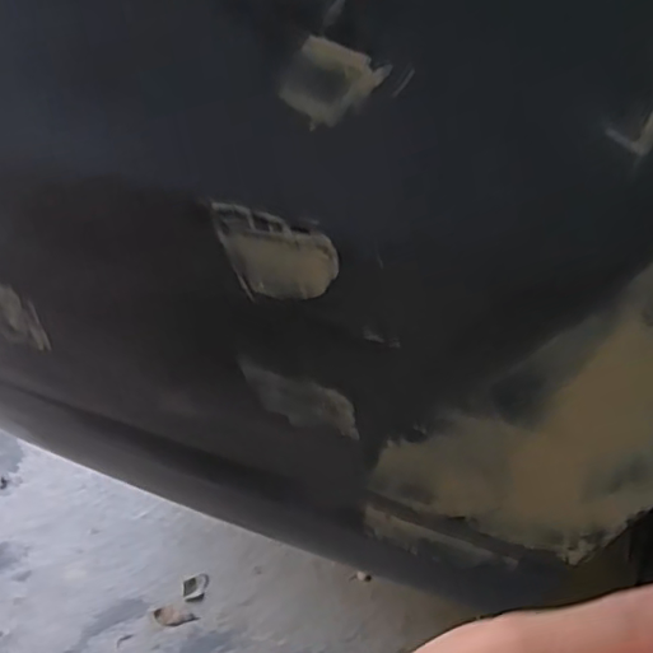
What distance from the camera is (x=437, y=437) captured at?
0.32m

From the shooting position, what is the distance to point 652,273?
0.25 meters

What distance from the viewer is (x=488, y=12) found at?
23.4 cm

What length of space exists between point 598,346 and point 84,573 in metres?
0.70

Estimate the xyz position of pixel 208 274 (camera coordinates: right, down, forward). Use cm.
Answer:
(-5.2, -2.0, 31.0)

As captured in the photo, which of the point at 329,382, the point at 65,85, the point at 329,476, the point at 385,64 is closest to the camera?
the point at 385,64

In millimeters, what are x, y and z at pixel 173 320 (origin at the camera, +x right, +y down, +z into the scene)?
(-72, -1, 331)

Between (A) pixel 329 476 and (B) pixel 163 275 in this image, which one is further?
(A) pixel 329 476

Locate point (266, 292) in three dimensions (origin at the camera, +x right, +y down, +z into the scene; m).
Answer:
(-0.026, -0.012, 0.303)

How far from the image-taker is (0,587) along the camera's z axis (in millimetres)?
764

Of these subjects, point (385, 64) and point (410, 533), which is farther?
point (410, 533)

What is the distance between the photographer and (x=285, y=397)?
34.0 cm

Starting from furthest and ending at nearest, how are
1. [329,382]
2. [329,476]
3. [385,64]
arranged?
[329,476], [329,382], [385,64]

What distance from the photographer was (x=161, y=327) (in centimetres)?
33.7

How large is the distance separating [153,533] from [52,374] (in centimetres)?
49.7

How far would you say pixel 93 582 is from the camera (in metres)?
0.77

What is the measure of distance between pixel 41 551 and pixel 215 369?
1.990 ft

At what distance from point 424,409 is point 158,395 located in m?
0.14

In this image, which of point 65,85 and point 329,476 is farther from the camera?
point 329,476

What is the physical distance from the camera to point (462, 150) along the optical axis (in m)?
0.26

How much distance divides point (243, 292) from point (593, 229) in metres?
0.13

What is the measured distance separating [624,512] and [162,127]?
0.24 metres

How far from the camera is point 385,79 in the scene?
252 millimetres
